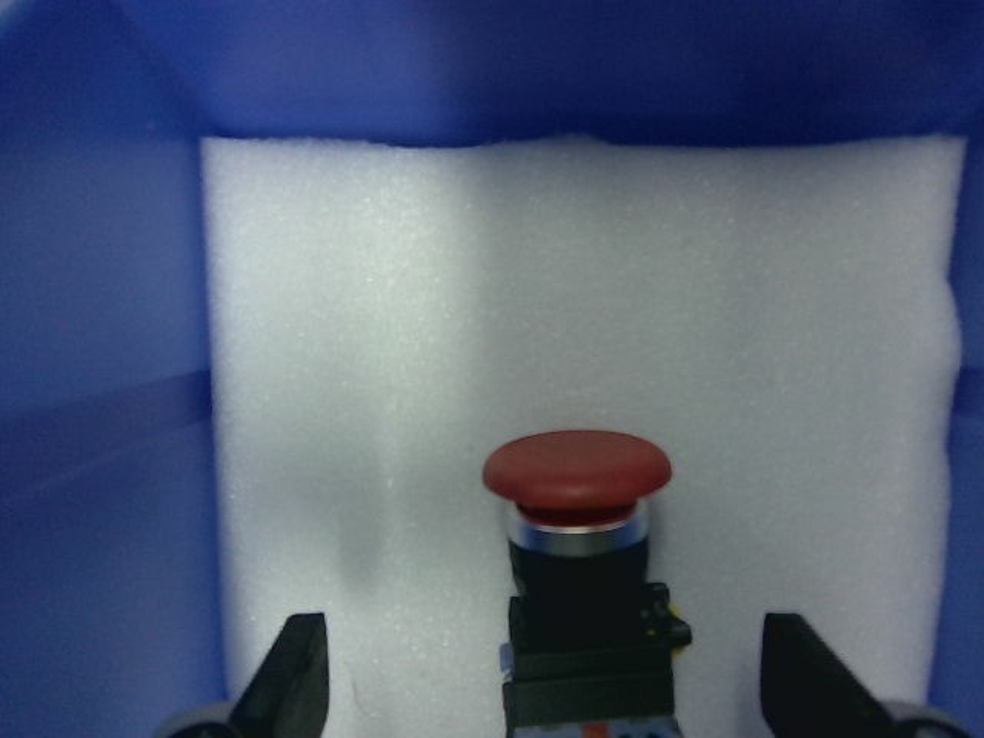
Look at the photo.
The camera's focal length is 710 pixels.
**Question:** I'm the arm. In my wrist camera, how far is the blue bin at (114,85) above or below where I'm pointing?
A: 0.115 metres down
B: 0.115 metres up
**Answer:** B

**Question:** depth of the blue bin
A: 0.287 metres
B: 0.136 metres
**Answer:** B

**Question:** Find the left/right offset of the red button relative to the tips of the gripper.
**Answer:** 0.001 metres to the right

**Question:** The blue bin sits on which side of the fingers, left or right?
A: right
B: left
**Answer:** B

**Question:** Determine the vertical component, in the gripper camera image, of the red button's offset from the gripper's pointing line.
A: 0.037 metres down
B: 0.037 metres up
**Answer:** B

